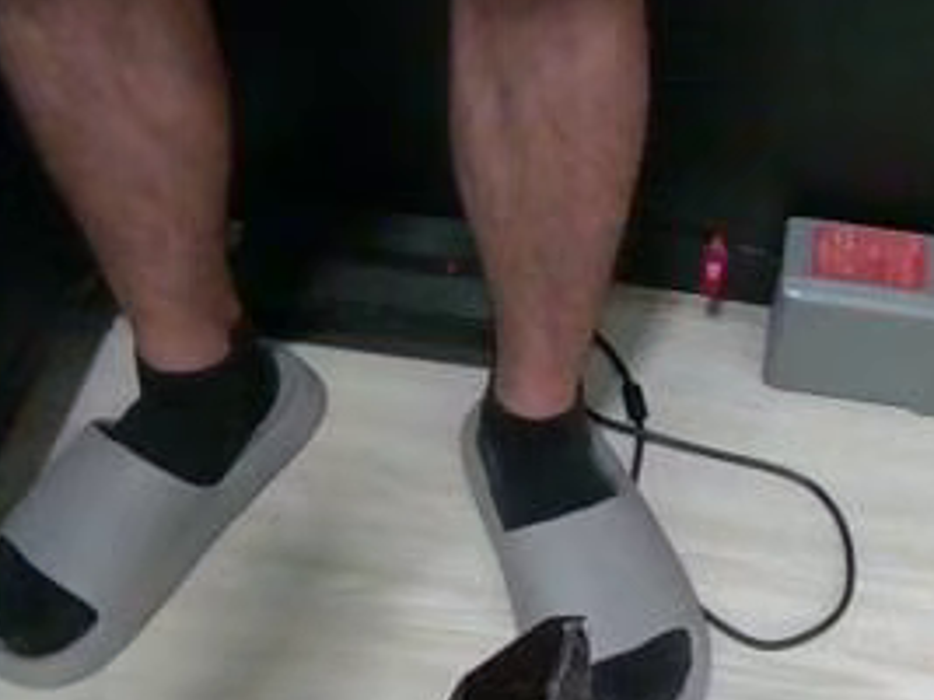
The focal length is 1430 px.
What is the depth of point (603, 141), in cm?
68.6
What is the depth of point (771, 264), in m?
1.012
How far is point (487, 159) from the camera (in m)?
0.706
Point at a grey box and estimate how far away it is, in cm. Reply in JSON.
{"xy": [886, 320], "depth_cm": 94.7}
